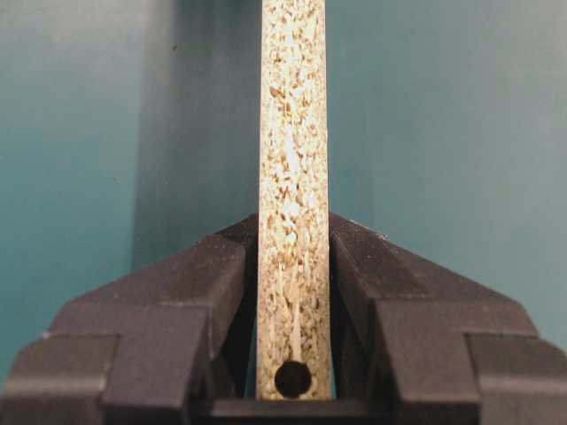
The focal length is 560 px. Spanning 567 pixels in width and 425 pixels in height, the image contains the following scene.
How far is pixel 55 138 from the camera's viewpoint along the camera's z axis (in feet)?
0.59

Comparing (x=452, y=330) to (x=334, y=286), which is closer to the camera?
(x=452, y=330)

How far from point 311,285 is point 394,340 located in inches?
1.36

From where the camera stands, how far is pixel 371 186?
0.18 metres

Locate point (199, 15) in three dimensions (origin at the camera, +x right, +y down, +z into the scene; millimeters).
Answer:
(-25, -65, 189)

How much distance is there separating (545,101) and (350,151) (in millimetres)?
66

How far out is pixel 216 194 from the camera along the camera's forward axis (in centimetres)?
17.6

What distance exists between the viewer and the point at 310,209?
123mm

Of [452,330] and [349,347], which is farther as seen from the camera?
[349,347]

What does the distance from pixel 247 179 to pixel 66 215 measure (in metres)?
0.06

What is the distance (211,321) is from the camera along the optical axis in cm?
9.6

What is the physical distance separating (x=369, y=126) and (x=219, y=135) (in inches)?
1.90

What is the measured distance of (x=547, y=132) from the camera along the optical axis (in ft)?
0.59

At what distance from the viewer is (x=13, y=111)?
183 mm

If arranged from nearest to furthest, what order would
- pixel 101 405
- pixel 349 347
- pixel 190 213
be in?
1. pixel 101 405
2. pixel 349 347
3. pixel 190 213

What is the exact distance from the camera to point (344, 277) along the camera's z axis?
12.0 cm

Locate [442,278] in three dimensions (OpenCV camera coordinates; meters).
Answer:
(0.032, 0.013, 0.108)

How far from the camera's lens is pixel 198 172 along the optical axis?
178 millimetres

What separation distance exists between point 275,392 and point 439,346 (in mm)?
40

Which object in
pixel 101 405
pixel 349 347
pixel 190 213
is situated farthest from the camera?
pixel 190 213

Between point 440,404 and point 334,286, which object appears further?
point 334,286

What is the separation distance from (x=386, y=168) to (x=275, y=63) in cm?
6.1

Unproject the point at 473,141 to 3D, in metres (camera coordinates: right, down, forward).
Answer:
(0.063, -0.022, 0.178)
